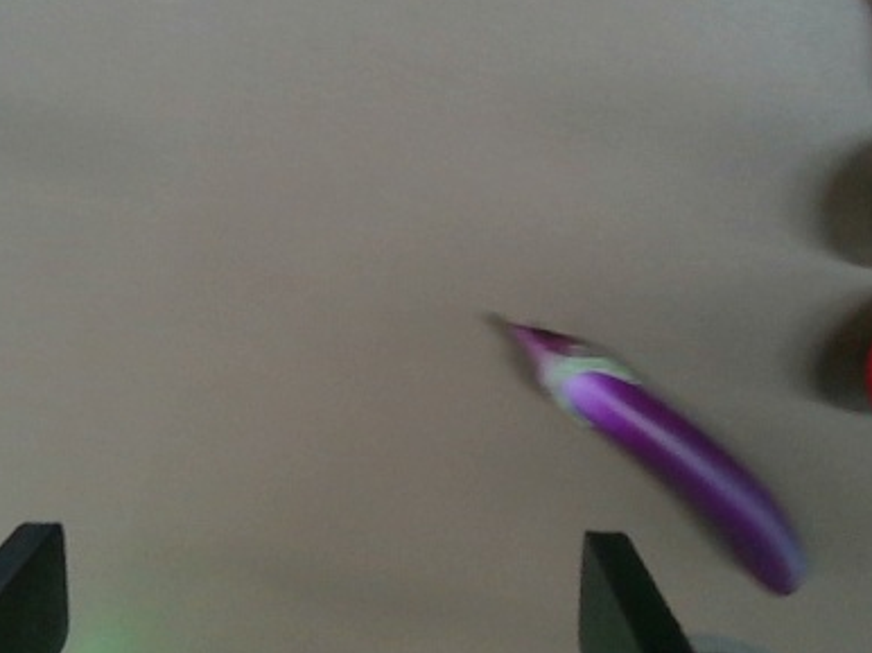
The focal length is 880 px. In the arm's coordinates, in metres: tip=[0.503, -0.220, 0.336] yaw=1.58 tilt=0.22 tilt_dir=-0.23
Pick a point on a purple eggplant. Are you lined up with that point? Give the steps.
Purple eggplant: pixel (669, 455)
Going straight down, the gripper lands at: (392, 177)
Offset right in the image: about 0.158 m
Offset up in the image: about -0.156 m
Image right, in the arm's axes = (cos(yaw), sin(yaw)) = (cos(1.58), sin(1.58)) = (-0.009, 1.000)
Image up, in the arm's axes = (-sin(yaw), cos(yaw)) = (-1.000, -0.009)
Move = offset right * image right + offset up * image up = 0.158 * (-0.009, 1.000) + (-0.156) * (-1.000, -0.009) = (0.155, 0.159) m
Target = tip + move = (0.503, -0.220) + (0.155, 0.159) = (0.658, -0.061) m
Length of the move = sqrt(0.155^2 + 0.159^2) = 0.222 m
Lined up (within 0.02 m)? 0.222 >= 0.02, so no
